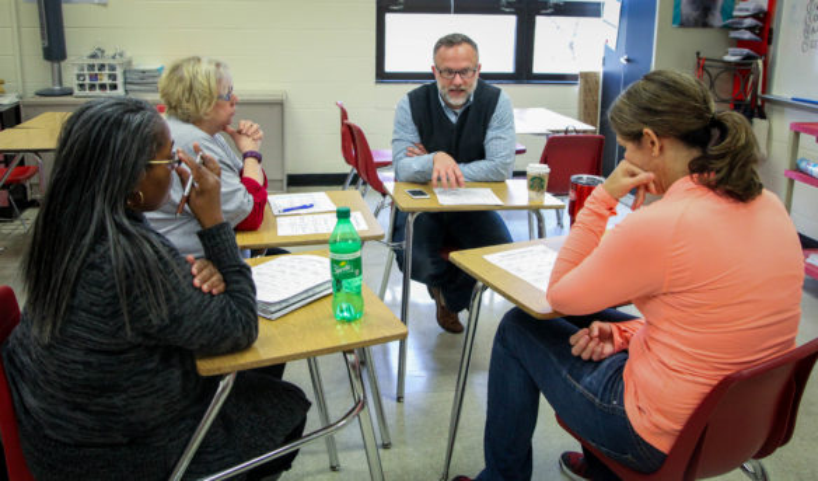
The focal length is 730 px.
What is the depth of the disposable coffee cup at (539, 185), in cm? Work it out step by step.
Edge pixels: (538, 163), (535, 201)
True size ≈ 13.5 cm
Size in the image = √((538 − 535)² + (201 − 163)²) = 38 px
Depth = focal length × true size ÷ size in the image = 730 × 13.5 ÷ 38 = 259.3 cm
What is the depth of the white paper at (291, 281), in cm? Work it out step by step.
Edge pixels: (254, 285), (330, 265)
True size ≈ 18.9 cm
Size in the image = √((330 − 254)² + (285 − 265)²) = 79 px
Depth = focal length × true size ÷ size in the image = 730 × 18.9 ÷ 79 = 174.6 cm
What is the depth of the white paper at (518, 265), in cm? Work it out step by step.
Edge pixels: (484, 256), (546, 291)
True size ≈ 19.0 cm
Size in the image = √((546 − 484)² + (291 − 256)²) = 71 px
Depth = focal length × true size ÷ size in the image = 730 × 19.0 ÷ 71 = 195.4 cm
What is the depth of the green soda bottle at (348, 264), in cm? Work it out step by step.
Edge pixels: (344, 207), (347, 322)
True size ≈ 25.3 cm
Size in the image = √((347 − 344)² + (322 − 207)²) = 115 px
Depth = focal length × true size ÷ size in the image = 730 × 25.3 ÷ 115 = 160.6 cm
